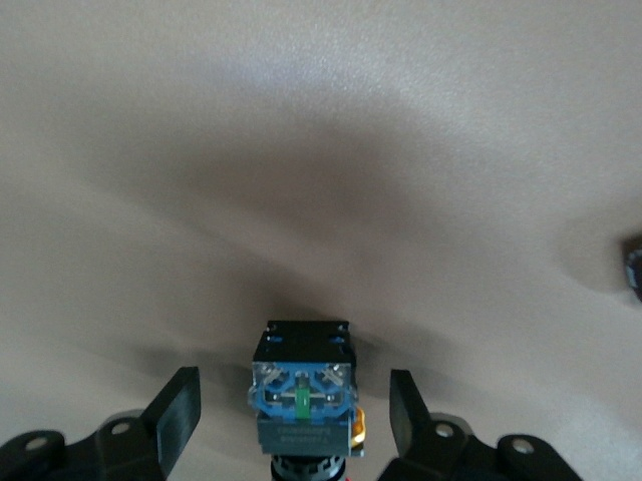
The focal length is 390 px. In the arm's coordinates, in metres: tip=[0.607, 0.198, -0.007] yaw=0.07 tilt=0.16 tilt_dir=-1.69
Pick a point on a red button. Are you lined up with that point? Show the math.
Red button: at (301, 396)
Where the gripper would land: (297, 383)
Offset right in the picture ≈ 0.004 m
Offset up in the picture ≈ 0.017 m (measured in the arm's xy plane; from this camera angle, the point appears below the landing spot)
Picture right, in the arm's axes = (cos(yaw), sin(yaw)) = (cos(0.07), sin(0.07)) = (0.998, 0.070)
Picture up, in the arm's axes = (-sin(yaw), cos(yaw)) = (-0.070, 0.998)
Move = offset right · picture right + offset up · picture up = 0.004 · (0.998, 0.070) + 0.017 · (-0.070, 0.998) = (0.003, 0.017) m
New position = tip + move = (0.607, 0.198) + (0.003, 0.017) = (0.610, 0.215) m
Distance to move = √(0.003² + 0.017²) = 0.017 m
Lined up (within 0.02 m)? 0.017 < 0.02, so yes
